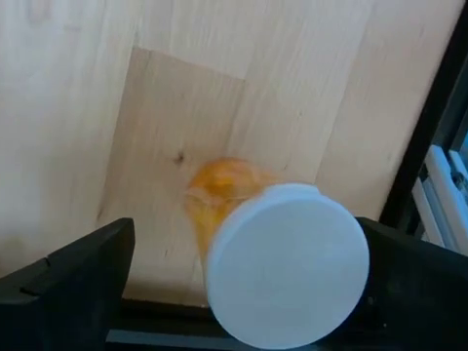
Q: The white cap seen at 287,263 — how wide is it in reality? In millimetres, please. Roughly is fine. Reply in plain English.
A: Somewhere near 46mm.
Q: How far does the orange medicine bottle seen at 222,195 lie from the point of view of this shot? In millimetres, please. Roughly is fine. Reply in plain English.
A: It's roughly 121mm from the lens.
